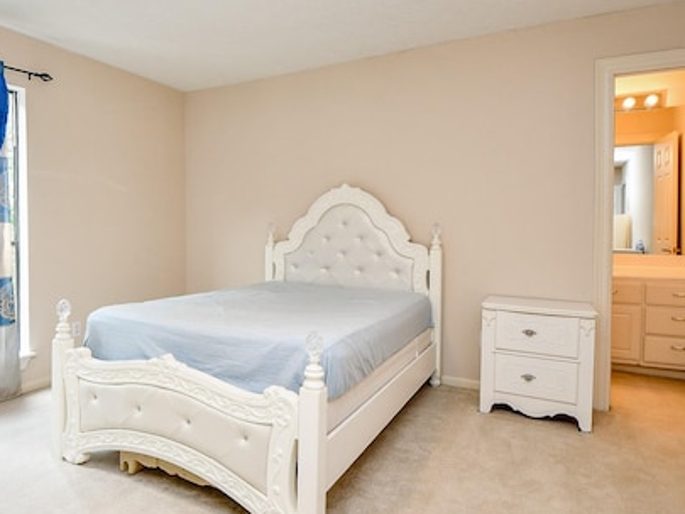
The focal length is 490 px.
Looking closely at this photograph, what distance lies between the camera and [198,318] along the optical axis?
2382 millimetres

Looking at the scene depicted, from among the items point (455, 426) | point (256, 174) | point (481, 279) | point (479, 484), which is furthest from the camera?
point (256, 174)

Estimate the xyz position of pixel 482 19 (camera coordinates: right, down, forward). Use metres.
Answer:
(0.91, -1.59, 3.37)

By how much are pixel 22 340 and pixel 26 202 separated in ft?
3.35

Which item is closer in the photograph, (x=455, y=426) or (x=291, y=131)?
(x=455, y=426)

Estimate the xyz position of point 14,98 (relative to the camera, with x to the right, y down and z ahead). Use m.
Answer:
(-2.36, -1.14, 3.13)

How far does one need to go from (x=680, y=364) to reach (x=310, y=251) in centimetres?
299

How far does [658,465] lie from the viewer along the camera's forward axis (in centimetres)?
279

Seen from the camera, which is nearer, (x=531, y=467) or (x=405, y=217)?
(x=531, y=467)

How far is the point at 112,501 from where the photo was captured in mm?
2057

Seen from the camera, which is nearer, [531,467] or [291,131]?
[531,467]

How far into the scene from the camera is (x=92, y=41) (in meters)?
3.29

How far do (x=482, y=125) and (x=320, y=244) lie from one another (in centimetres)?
154

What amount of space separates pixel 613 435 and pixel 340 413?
6.26 ft

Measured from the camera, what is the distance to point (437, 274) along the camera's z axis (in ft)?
12.6

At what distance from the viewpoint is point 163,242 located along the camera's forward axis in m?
4.52

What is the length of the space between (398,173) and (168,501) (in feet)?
9.36

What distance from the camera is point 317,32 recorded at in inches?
134

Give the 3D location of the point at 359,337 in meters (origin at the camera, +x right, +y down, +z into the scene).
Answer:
(0.06, 0.37, 2.33)

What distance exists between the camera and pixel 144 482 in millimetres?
2231

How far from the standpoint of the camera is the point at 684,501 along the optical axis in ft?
8.04

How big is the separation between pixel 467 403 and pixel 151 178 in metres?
3.24

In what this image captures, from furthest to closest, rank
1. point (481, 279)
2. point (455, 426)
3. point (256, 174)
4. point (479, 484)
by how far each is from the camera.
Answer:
point (256, 174) → point (481, 279) → point (455, 426) → point (479, 484)
